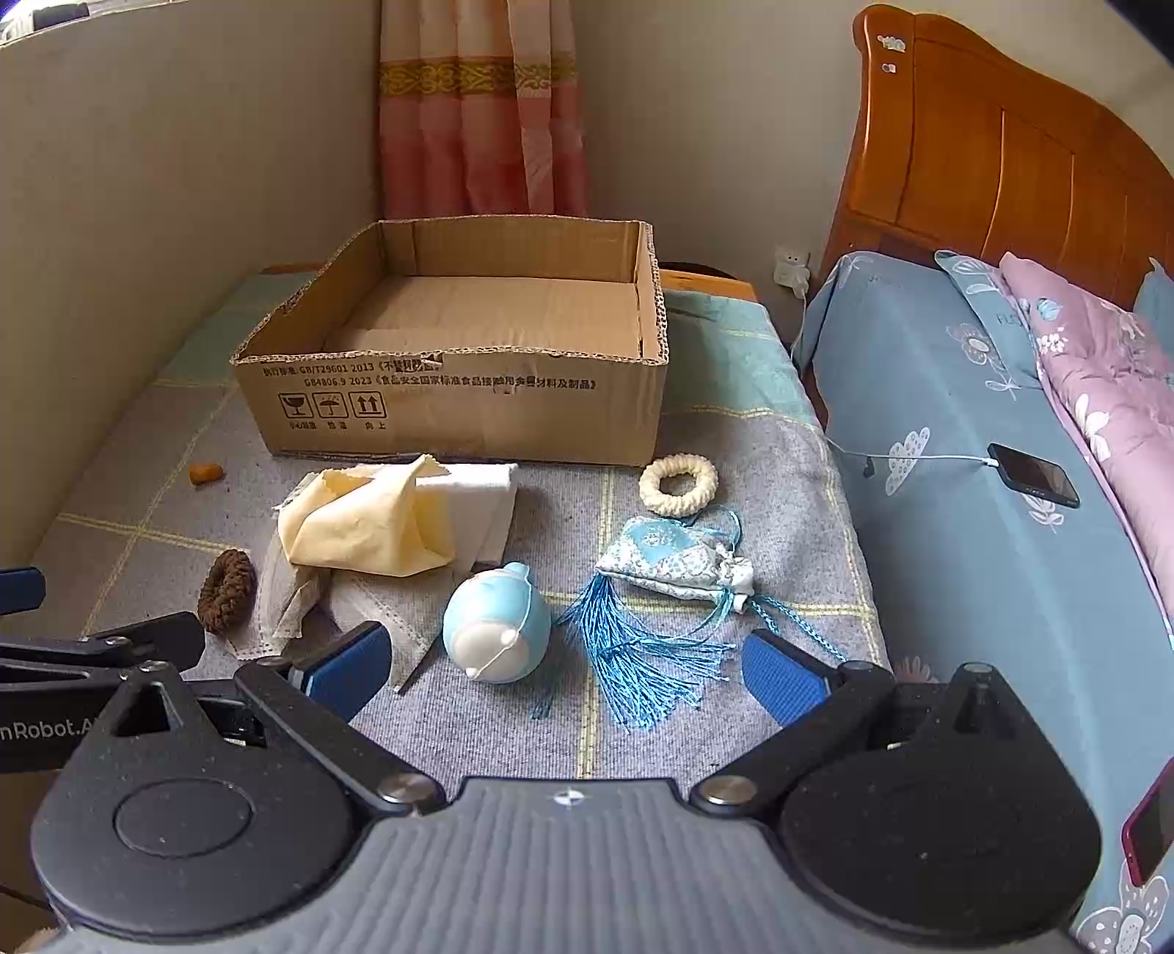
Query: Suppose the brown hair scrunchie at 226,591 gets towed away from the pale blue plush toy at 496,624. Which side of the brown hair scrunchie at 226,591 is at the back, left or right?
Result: right
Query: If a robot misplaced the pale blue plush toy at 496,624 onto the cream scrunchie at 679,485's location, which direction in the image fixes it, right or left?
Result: left
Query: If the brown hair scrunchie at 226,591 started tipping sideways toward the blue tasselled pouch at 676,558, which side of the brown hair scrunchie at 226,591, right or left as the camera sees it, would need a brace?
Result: right
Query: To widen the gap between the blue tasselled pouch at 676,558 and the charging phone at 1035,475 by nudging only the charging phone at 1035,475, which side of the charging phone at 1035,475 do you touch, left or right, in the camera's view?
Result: left
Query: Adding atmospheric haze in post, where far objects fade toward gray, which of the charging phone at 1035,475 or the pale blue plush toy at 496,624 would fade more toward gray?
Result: the charging phone
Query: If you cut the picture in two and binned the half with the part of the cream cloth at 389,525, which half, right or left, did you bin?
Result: left
